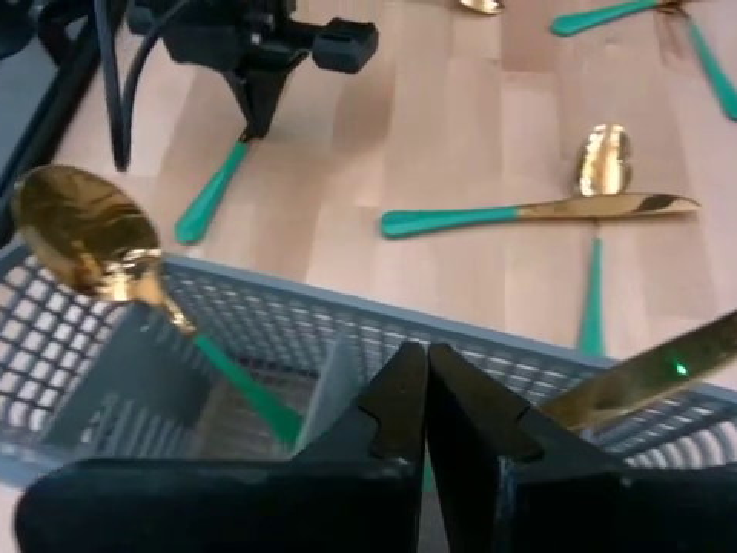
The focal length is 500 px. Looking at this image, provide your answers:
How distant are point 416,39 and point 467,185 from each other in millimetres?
178

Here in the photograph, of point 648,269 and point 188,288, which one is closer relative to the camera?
point 188,288

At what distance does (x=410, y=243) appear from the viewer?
0.370 metres

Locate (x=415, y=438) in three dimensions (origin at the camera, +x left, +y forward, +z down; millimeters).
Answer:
(-6, 64, 21)

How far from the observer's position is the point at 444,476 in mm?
82

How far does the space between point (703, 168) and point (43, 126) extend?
1.799 ft

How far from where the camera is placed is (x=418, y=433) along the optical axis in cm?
6.5

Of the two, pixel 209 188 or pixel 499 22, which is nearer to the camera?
pixel 209 188

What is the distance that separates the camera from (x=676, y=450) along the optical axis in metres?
0.228

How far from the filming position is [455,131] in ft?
1.373

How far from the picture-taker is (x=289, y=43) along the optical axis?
34.9 cm

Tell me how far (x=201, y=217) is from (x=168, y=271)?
177 millimetres

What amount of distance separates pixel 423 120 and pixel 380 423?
1.288ft

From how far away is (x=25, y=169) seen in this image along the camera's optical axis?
40.7 cm

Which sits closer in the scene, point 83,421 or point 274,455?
point 83,421

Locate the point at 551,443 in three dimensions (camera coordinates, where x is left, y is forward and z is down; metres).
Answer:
(-0.023, 0.062, 0.021)

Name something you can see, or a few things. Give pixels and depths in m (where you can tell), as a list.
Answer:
- teal handle [472, 220]: 0.371 m
- wooden desk [481, 140]: 0.412 m
- grey mesh caddy [52, 346]
- gold spoon [99, 248]: 0.186 m
- gold knife blade [703, 346]: 0.152 m

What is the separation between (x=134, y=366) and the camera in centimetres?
23.0
